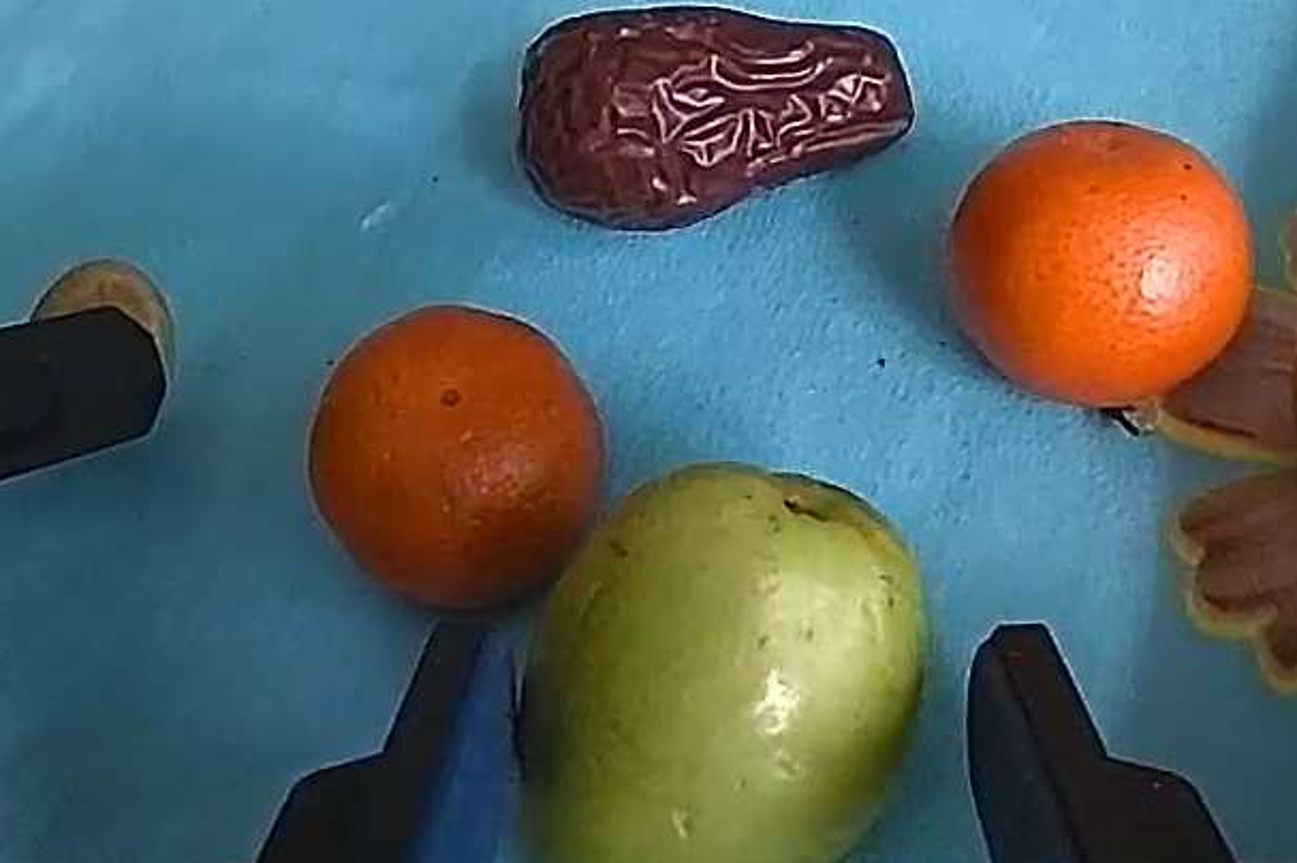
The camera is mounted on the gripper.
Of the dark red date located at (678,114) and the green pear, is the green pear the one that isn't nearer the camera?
No
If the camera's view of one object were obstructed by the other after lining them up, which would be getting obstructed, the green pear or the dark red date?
The dark red date
